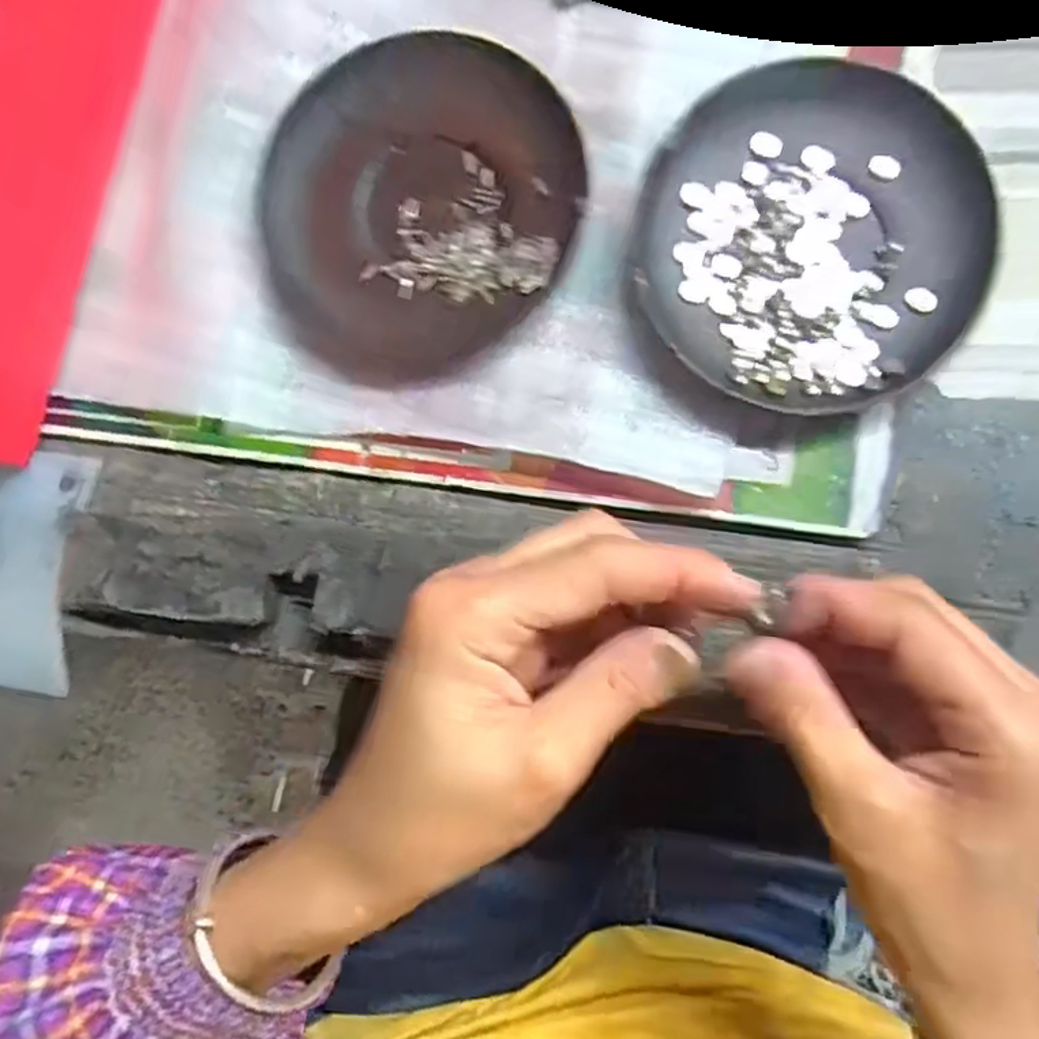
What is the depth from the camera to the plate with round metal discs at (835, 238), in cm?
27.1
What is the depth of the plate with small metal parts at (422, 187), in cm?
28.7
